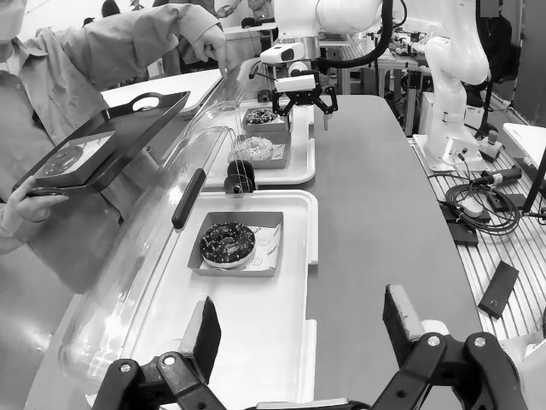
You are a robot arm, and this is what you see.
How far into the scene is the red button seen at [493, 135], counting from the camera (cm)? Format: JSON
{"result_cm": 86.4}

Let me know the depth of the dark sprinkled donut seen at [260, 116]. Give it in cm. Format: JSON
{"result_cm": 86.9}

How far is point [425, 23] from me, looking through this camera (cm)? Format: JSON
{"result_cm": 201.4}

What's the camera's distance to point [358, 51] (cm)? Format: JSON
{"result_cm": 224.2}

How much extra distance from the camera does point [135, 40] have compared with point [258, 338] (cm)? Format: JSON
{"result_cm": 13.8}

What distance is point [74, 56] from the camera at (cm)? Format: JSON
{"result_cm": 52.5}

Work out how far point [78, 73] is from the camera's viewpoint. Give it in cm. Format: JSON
{"result_cm": 54.6}

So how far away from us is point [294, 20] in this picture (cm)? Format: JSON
{"result_cm": 53.6}

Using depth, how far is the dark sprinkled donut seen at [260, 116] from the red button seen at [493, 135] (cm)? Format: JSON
{"result_cm": 80.5}

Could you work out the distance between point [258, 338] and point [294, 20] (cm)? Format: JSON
{"result_cm": 57.1}

